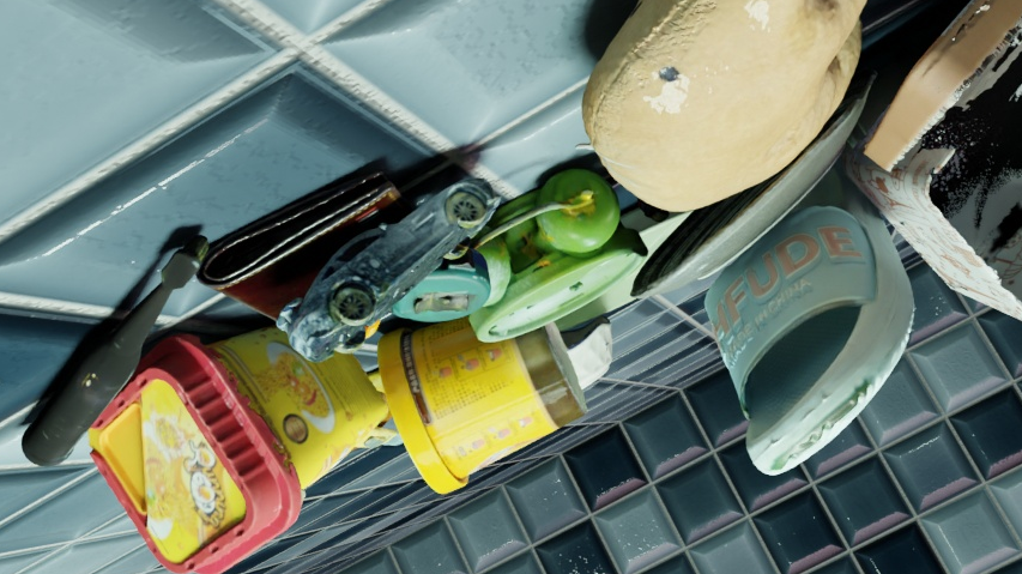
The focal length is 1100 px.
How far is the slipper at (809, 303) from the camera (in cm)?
60.4
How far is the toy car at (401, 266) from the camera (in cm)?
51.3
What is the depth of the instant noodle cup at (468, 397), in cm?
76.2
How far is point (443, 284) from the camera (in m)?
0.56
